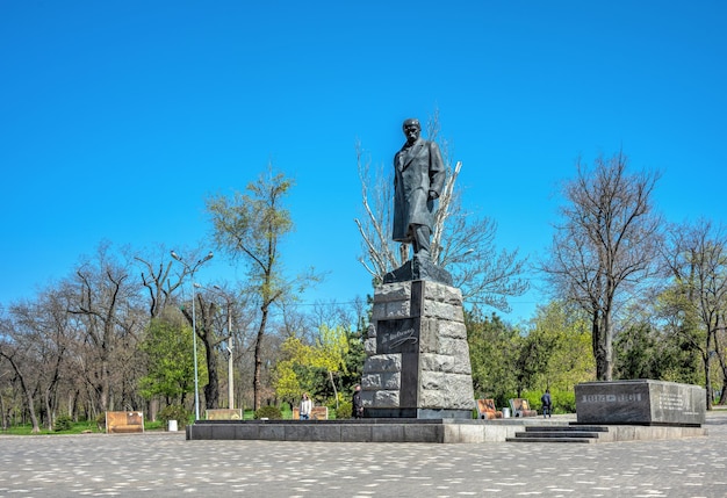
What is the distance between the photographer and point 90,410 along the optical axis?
203ft

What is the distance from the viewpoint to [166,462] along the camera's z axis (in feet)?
34.8

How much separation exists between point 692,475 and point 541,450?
3.75 meters

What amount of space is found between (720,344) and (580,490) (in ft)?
156

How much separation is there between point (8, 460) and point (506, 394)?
106 ft

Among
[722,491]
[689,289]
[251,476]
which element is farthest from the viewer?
[689,289]

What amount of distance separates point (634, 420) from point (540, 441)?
380cm

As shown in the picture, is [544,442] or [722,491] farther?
[544,442]

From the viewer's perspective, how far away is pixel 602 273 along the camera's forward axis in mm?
33406

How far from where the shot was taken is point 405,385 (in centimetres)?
1477

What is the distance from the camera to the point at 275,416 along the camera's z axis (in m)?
32.5

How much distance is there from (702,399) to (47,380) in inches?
1686

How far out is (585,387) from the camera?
1722 centimetres

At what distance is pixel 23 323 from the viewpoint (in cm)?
5041

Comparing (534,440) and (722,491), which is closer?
(722,491)

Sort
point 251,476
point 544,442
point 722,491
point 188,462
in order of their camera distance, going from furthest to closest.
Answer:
point 544,442, point 188,462, point 251,476, point 722,491

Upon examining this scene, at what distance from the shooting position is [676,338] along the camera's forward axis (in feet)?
146

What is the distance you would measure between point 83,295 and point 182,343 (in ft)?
23.6

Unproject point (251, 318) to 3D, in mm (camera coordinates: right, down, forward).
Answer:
(-8264, 5138, 58250)

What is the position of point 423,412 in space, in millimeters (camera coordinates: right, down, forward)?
(1101, 3015, 14547)

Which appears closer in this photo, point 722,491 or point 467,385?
point 722,491

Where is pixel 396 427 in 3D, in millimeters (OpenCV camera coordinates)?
(568, 3070, 13562)

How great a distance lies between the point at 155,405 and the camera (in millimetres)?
54750
